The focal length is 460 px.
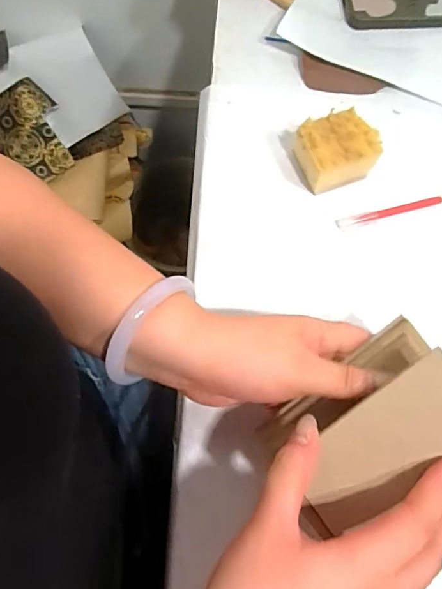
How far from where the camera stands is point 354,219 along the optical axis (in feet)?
1.389

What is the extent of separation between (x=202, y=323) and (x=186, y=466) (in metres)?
0.129

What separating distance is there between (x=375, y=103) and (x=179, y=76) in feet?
1.498

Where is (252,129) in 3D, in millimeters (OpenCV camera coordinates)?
(32, -167, 456)

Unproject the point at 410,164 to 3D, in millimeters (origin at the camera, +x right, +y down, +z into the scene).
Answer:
(188, -129, 439)

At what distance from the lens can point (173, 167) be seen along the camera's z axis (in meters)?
0.975

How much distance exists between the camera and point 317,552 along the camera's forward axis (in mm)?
237

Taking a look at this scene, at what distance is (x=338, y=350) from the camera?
324 millimetres

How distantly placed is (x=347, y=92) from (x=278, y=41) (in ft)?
0.320

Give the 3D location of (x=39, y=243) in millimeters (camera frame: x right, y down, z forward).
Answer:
(-120, -35, 313)

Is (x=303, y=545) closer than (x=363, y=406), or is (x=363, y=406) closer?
(x=303, y=545)

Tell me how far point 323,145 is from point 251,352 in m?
0.217

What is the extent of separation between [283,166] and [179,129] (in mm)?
530

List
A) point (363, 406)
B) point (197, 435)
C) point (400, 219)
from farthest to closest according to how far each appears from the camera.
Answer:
point (400, 219) → point (197, 435) → point (363, 406)

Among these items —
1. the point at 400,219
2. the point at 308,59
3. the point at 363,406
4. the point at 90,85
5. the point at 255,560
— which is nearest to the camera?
the point at 255,560

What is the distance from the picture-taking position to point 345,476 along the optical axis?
0.284m

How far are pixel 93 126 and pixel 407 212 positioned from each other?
585mm

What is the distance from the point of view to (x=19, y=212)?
0.322 meters

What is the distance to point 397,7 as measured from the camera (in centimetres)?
49.8

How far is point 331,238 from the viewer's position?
423mm

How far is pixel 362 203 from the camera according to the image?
426 mm

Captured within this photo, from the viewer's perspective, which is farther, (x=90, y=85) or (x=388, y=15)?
(x=90, y=85)

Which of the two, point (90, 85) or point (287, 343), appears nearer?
point (287, 343)
